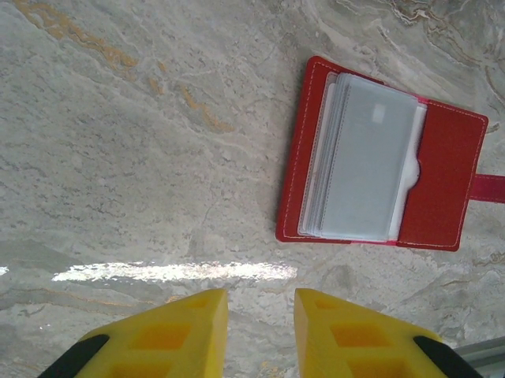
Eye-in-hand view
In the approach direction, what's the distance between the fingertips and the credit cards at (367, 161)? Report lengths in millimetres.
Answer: The approach depth from the fingertips to the credit cards at (367, 161) is about 109 mm.
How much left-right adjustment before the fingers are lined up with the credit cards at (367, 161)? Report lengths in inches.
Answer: To line the gripper up with the credit cards at (367, 161), it needs to move 2.6 in to the right.
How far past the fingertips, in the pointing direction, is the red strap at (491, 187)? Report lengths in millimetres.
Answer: Counting only the direction the gripper points, the red strap at (491, 187) is ahead of the jaw tips by 151 mm.
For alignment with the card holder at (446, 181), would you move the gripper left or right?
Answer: Relative to my fingers, the card holder at (446, 181) is on my right.
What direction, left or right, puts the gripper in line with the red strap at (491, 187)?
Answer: From the hand's current position, the red strap at (491, 187) is to the right.
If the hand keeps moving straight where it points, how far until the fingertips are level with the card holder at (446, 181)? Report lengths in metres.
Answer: The approach depth from the fingertips to the card holder at (446, 181) is about 0.136 m.
